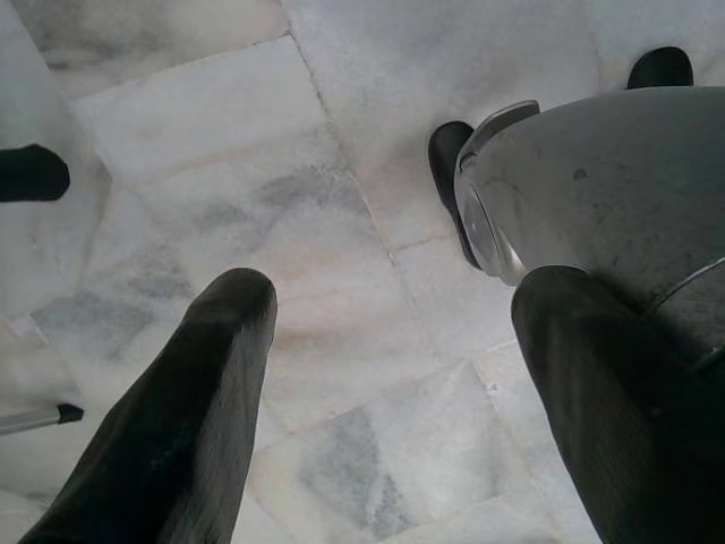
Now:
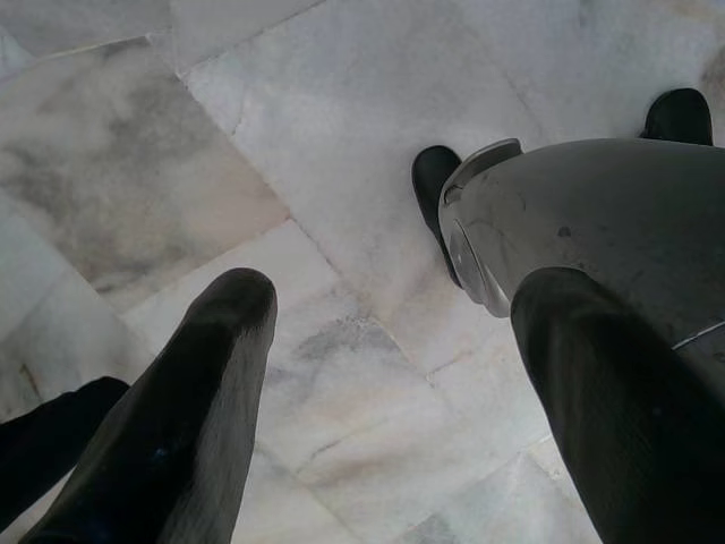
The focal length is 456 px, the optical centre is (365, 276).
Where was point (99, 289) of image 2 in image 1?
[50, 64]
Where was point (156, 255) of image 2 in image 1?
[128, 37]
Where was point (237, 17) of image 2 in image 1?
out of view
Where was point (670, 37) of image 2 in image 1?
out of view
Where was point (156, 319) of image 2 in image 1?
[111, 114]
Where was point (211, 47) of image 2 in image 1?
out of view
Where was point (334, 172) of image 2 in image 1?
out of view
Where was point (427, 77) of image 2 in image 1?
out of view
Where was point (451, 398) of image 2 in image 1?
[409, 283]
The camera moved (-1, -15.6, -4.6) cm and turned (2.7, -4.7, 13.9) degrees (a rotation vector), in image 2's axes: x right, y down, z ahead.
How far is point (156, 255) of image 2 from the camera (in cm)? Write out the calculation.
Same point in image 1: (128, 37)
Lens distortion: small
Without the rotation = (128, 37) rotated by (-2.7, 4.7, -13.9) degrees = (133, 128)
Parallax in y = 128 - 255 = -127 px
Pixels from centre = 128 - 276 = -148 px
Depth = (focal length * move down - pixels from centre * move ahead) / parallax = (456 * (-15.6) - (-148) * (-4.6)) / (-127) = (-7113.6 - 680.8) / (-127) = -7794.4 / (-127) = 61.4 cm
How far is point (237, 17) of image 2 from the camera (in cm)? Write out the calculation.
Same point in image 1: out of view, so can't triangulate
Depth by eye ≈ 52.4 cm
